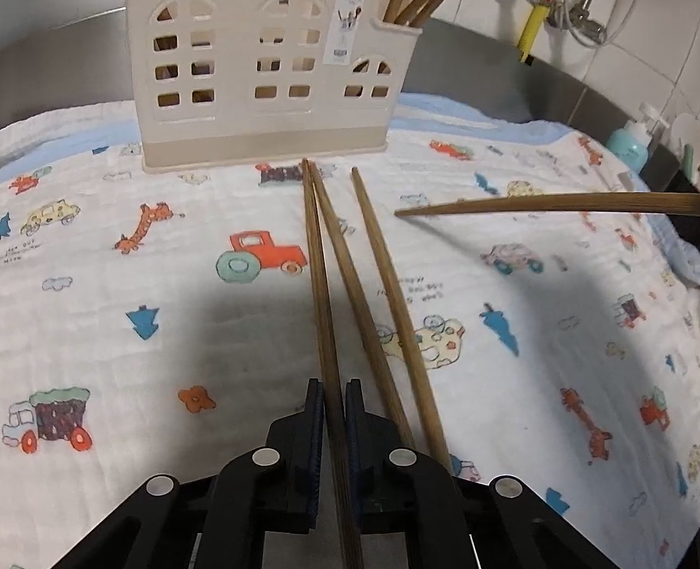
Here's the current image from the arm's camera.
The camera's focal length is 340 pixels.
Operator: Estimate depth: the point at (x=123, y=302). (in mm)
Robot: 137 millimeters
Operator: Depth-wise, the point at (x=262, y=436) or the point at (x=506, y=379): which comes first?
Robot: The point at (x=262, y=436)
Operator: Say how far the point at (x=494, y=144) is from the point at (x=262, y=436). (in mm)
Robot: 370 millimeters
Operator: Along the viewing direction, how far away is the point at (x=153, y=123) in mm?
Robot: 177 millimeters
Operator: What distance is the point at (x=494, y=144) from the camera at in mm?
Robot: 343 millimeters
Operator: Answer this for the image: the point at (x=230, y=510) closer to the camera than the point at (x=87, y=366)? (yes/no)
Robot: Yes
